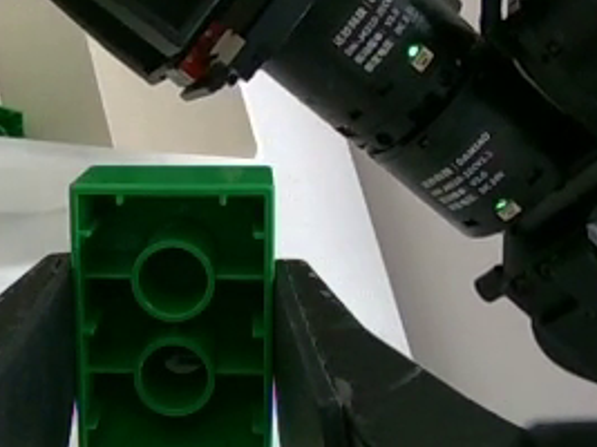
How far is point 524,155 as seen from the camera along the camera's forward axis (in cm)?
29.0

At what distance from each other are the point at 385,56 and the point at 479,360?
0.594 metres

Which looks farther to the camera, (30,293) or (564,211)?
(564,211)

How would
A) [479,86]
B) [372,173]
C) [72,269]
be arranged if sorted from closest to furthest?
[72,269] < [479,86] < [372,173]

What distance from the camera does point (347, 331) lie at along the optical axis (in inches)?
4.23

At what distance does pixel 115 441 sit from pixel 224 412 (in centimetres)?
1.8

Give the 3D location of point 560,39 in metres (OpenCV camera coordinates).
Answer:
(0.076, -0.054, 0.261)

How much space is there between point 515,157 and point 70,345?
19.6 centimetres

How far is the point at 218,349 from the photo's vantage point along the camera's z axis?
14.0 centimetres

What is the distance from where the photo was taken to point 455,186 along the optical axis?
11.64 inches

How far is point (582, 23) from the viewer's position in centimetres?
25.7

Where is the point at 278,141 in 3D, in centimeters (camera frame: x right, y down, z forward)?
(-1.7, -6.6, 70.0)

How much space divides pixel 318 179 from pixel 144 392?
24.18 inches

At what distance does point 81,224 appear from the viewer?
13.4cm

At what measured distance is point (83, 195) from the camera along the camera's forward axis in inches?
5.32

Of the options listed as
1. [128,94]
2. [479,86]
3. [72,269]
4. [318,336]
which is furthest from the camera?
[128,94]

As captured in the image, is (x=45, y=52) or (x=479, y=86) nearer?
(x=479, y=86)

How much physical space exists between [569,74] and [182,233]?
0.169m

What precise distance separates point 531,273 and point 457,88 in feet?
0.214

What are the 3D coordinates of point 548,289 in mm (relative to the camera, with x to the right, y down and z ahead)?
(81, 21, 292)

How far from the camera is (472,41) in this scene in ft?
0.952

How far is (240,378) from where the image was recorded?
144 millimetres
